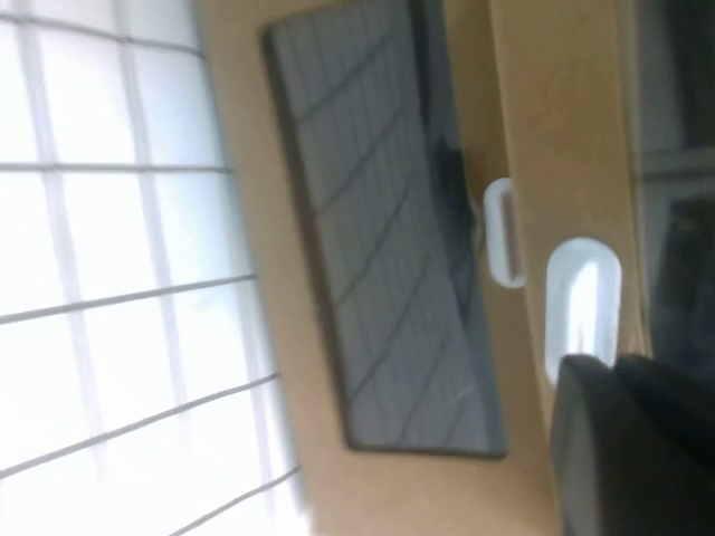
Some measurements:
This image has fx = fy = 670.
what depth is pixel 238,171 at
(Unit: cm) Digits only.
29

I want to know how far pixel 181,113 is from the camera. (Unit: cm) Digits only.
28

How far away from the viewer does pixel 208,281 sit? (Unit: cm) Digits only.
29

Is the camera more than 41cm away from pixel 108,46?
no

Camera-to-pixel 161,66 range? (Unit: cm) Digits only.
27

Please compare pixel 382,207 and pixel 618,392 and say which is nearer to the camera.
pixel 618,392

